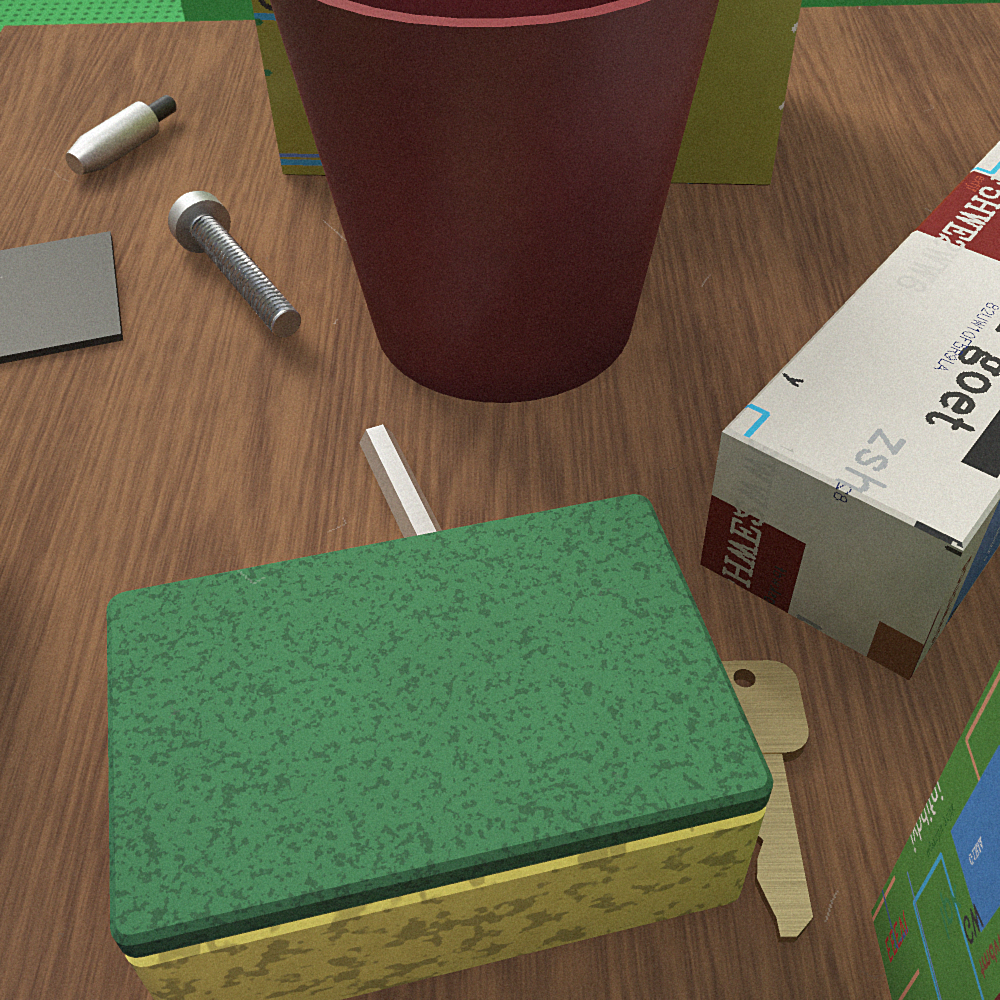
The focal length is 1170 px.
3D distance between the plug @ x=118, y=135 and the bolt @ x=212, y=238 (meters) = 0.07
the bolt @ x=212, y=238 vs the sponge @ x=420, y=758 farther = bolt
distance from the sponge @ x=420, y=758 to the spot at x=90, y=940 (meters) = 0.07
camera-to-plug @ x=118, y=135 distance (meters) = 0.34
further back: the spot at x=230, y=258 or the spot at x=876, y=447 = spot at x=230, y=258
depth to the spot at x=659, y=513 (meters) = 0.24
